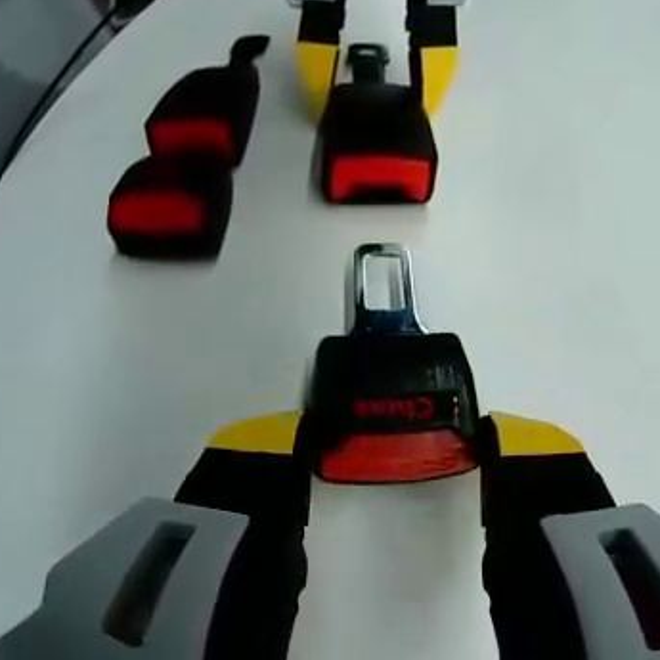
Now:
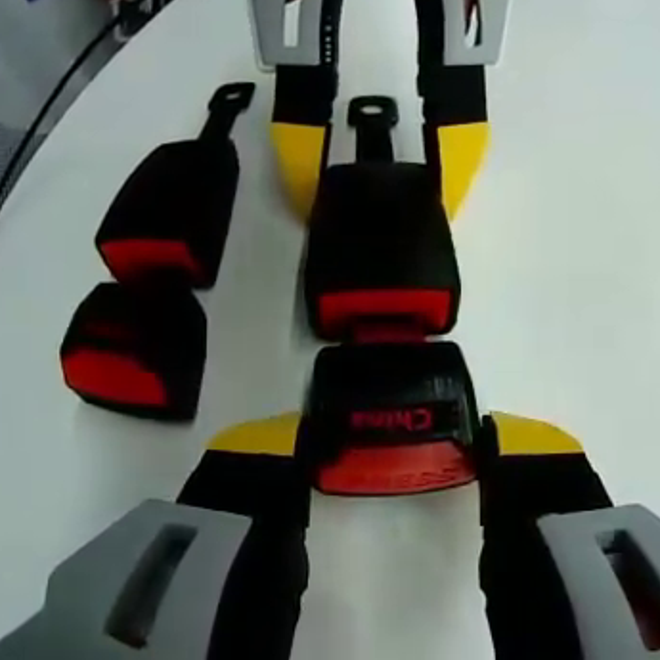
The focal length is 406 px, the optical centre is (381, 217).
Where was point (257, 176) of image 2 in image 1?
[273, 98]
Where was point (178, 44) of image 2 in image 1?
[196, 8]
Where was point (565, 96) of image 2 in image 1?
[530, 57]
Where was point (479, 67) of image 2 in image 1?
[451, 8]
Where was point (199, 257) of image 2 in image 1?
[233, 140]
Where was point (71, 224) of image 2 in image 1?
[107, 135]
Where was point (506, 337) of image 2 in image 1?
[474, 209]
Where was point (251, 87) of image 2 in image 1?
[266, 38]
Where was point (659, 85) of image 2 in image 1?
[618, 57]
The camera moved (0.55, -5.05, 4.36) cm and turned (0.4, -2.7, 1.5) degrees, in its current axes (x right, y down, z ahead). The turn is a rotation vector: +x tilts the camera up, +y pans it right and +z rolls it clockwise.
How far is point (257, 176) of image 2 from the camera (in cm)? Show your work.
In image 1: (273, 98)
Lens distortion: too large to triangulate
Depth by eye ~ 20.0 cm
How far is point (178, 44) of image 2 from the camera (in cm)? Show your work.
In image 1: (196, 8)
Lens distortion: too large to triangulate
Depth by eye ~ 31.2 cm
